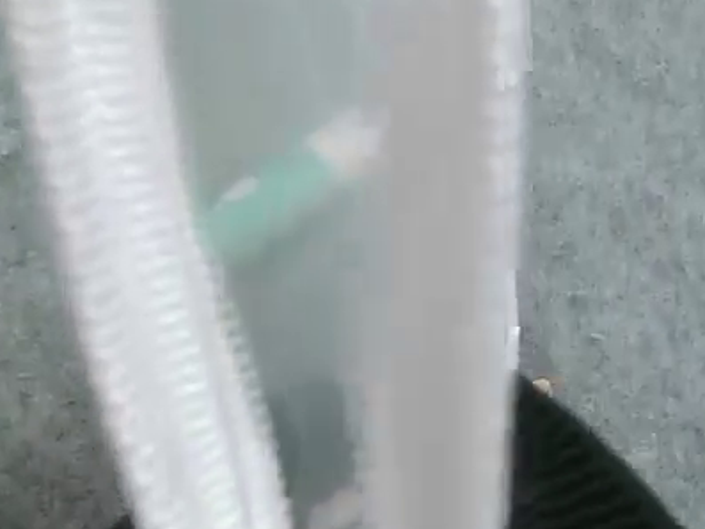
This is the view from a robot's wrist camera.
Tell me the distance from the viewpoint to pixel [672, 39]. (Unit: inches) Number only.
11.8

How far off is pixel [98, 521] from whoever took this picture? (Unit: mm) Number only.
226

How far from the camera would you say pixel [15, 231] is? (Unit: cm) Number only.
22.7

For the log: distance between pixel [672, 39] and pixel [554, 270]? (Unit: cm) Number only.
10.3

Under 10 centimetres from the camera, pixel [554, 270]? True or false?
false

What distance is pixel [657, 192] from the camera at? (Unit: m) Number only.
0.292

